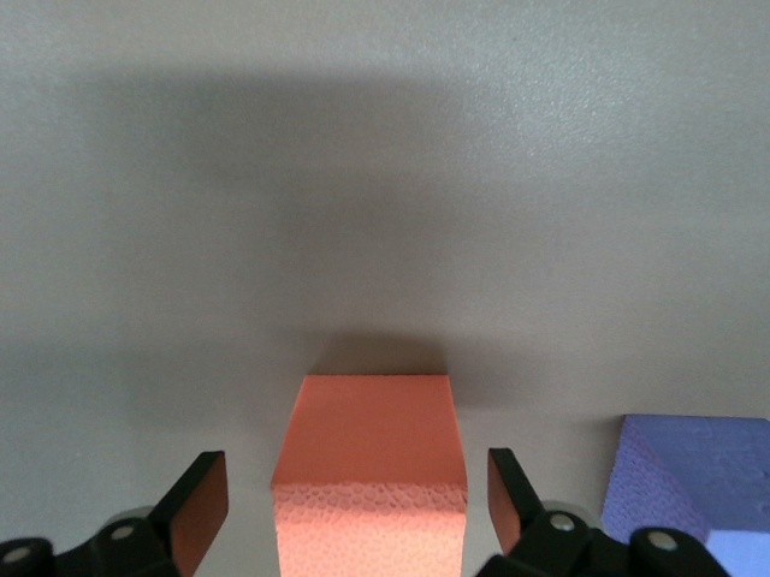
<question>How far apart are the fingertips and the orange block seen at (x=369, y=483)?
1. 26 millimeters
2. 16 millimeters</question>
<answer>1</answer>
